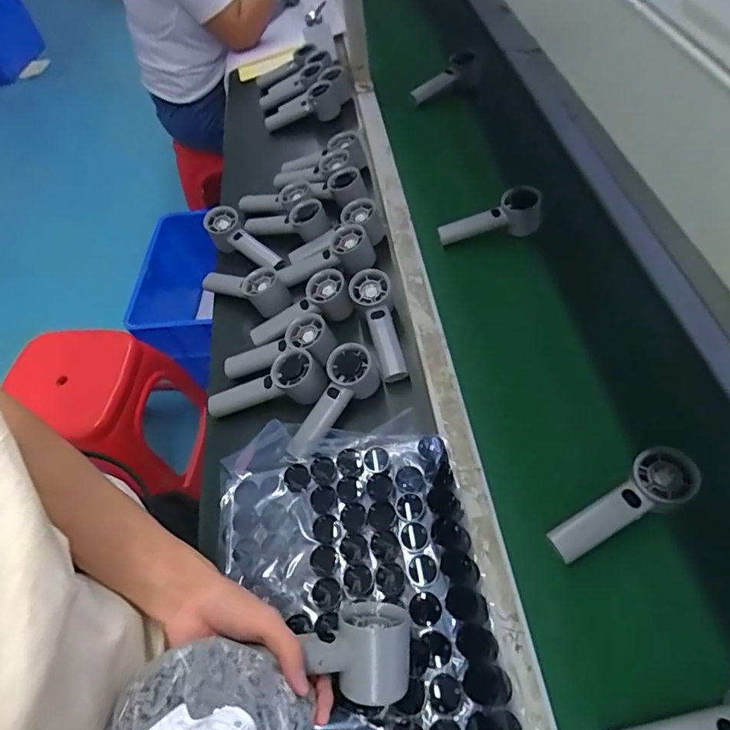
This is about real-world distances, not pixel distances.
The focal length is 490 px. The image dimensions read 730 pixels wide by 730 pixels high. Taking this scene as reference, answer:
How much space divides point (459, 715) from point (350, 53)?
124.3 centimetres

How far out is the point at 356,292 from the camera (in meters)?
0.674

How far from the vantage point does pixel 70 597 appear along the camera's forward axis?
267 millimetres

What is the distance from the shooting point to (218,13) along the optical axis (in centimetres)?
125.4

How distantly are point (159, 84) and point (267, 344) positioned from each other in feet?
3.611

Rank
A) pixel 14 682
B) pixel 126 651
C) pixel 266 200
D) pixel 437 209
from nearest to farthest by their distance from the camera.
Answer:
pixel 14 682, pixel 126 651, pixel 266 200, pixel 437 209

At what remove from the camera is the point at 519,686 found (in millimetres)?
445

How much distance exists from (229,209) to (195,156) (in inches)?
32.66

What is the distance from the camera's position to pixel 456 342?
81.1cm

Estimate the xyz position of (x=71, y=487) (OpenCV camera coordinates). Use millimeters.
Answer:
(-213, 89, 353)

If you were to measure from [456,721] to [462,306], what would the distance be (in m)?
0.566

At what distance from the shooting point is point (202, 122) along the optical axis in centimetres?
137.0

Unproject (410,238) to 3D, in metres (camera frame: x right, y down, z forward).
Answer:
(0.073, -0.204, 0.791)

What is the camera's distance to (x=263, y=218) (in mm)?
825

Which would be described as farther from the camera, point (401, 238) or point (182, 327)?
point (182, 327)

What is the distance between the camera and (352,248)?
2.393ft

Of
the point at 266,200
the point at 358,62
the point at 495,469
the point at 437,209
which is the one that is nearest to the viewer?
the point at 495,469

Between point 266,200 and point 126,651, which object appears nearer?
point 126,651

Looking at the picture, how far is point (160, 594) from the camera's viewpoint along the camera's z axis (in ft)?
1.198

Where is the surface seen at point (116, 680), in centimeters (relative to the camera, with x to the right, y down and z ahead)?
(-16.8, 21.3, 32.9)

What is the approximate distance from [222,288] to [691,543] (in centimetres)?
68.7

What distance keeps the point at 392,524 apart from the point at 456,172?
87.5 cm

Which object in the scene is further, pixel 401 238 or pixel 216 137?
pixel 216 137
